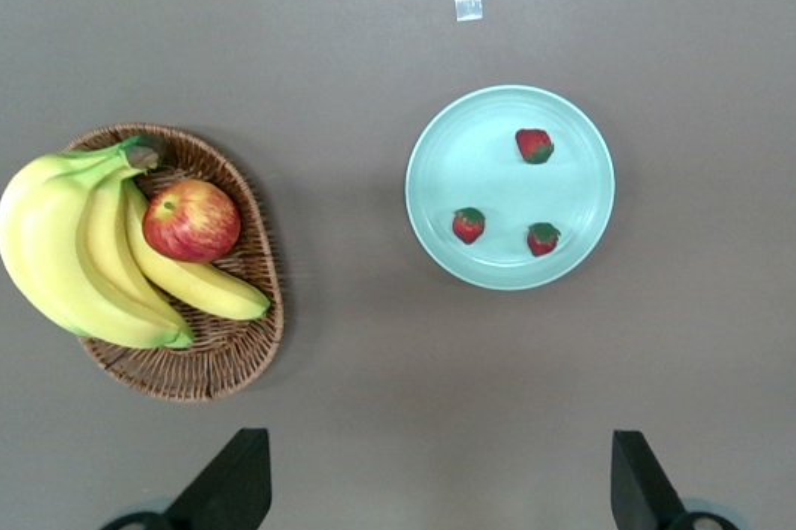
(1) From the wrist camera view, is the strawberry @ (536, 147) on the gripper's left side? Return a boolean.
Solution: False
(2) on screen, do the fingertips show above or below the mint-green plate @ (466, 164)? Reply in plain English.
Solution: In the photo, the fingertips are below the mint-green plate @ (466, 164).
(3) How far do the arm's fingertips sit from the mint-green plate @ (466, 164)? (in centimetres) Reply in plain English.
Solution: The straight-line distance between the gripper tips and the mint-green plate is 41.2 cm.
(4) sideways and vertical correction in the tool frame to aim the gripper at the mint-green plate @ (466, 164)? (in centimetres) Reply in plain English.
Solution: The sideways and vertical offset from the gripper's axis to the mint-green plate @ (466, 164) is 0.3 cm to the left and 8.4 cm up.
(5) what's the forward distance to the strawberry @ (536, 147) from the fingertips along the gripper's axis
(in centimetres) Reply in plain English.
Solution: Projected onto the approach axis, the distance from the fingertips to the strawberry @ (536, 147) comes to 37.4 cm.
